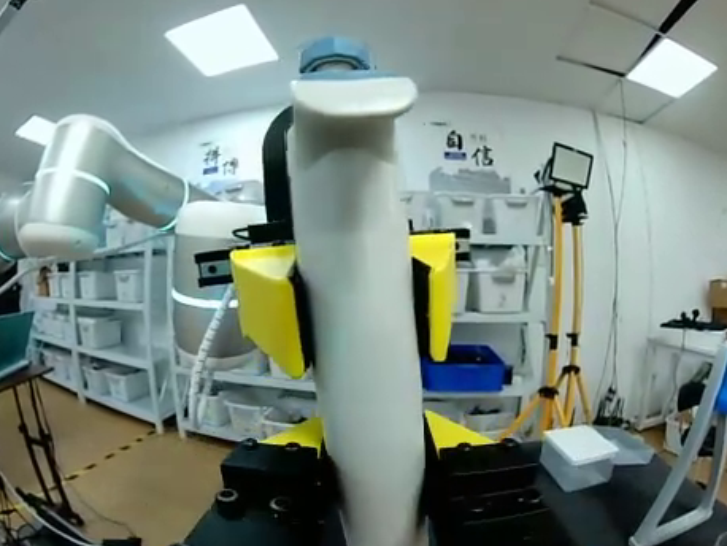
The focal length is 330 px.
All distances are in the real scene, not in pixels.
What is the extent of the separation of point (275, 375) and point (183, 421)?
89.6 cm

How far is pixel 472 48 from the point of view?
1.759 metres

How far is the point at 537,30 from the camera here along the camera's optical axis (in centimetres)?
143.6

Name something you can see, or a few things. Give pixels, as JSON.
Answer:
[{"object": "pipette", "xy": [357, 321]}]

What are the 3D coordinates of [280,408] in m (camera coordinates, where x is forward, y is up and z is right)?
(1.915, -0.832, -0.526)

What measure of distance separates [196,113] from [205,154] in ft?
1.488

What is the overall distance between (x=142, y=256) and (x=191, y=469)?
1.924 m

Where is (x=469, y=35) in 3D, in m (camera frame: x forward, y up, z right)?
(1.634, 1.497, 0.628)

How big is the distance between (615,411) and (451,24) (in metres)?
2.996

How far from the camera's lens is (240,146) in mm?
2545

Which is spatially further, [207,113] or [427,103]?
[207,113]

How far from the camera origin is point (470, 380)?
1604 mm

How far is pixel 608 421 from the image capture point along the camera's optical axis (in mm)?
1863

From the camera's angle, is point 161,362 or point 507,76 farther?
point 161,362

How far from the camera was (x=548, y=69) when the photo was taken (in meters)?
1.788

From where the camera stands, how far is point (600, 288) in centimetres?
205.7

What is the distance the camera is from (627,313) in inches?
79.66

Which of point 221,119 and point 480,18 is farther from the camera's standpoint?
point 221,119
